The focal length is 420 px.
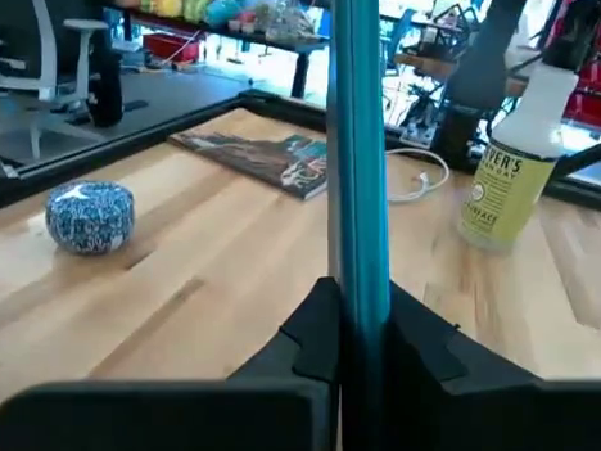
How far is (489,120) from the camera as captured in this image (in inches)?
23.85

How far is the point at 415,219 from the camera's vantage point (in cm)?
48.2

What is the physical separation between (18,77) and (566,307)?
2479 millimetres

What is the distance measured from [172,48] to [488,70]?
4850mm

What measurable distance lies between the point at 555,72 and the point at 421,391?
0.409 metres

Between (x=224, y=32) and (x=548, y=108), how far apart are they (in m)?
2.225

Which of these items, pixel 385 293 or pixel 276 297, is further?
pixel 276 297

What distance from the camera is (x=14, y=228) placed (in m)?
0.348

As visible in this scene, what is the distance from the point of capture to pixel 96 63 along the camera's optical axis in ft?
8.090

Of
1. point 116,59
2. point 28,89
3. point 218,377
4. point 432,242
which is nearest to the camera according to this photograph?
point 218,377

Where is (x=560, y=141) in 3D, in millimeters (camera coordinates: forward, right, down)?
(390, 252, -81)

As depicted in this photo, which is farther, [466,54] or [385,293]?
[466,54]

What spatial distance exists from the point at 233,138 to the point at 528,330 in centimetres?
43.6

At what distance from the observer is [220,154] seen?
1.750 feet

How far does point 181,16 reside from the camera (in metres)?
2.338

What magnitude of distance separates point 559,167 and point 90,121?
285.9 cm

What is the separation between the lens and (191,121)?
24.01 inches

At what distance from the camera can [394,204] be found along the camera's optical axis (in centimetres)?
50.6

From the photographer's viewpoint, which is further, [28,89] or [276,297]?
[28,89]

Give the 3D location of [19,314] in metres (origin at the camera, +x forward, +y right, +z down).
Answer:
(0.270, -0.178, 0.056)

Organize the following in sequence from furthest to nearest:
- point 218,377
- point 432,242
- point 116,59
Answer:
point 116,59, point 432,242, point 218,377

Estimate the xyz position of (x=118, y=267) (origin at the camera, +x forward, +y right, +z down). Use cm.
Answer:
(32.5, -13.9, 3.3)

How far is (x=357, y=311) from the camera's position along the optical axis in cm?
8.2
